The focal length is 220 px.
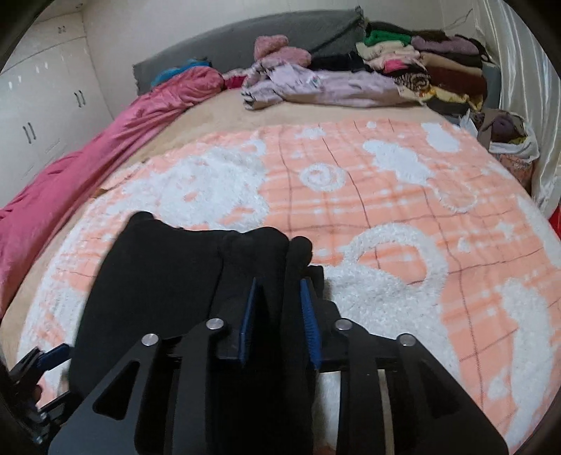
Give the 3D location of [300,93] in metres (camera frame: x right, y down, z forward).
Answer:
(0.066, -0.421, 0.566)

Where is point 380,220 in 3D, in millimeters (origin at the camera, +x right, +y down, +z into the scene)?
(103, -10, 201)

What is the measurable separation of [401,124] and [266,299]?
467 mm

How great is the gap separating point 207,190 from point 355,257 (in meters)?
0.225

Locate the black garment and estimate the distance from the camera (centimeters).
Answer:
[165, 287], 14.0 centimeters

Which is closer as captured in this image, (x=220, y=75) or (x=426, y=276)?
(x=426, y=276)

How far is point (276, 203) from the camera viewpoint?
0.815 feet

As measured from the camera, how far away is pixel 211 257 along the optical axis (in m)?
0.155

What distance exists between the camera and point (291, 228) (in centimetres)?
21.5

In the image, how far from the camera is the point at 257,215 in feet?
0.785

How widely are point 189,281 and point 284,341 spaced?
0.263 feet

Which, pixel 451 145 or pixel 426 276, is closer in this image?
pixel 426 276

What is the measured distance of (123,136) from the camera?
23.93 inches

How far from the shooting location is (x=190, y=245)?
0.164 m

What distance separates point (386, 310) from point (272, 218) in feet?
0.481

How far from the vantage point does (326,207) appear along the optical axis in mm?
229

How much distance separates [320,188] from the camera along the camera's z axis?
0.254 metres

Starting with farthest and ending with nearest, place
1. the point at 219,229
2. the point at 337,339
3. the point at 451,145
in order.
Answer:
the point at 451,145 → the point at 219,229 → the point at 337,339
